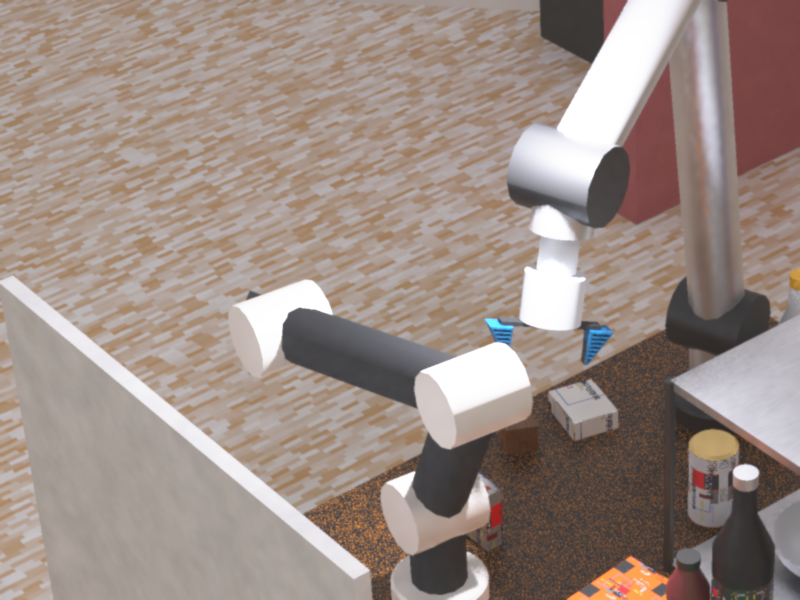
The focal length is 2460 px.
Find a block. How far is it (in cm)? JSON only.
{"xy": [520, 436], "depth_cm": 344.6}
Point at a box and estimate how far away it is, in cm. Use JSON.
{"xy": [583, 409], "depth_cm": 348.8}
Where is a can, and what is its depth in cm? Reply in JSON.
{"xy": [711, 477], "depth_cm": 325.2}
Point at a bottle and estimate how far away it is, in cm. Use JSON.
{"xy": [743, 546], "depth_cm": 294.5}
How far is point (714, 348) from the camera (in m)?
3.402
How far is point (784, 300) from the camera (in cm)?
502.8
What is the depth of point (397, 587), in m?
3.185
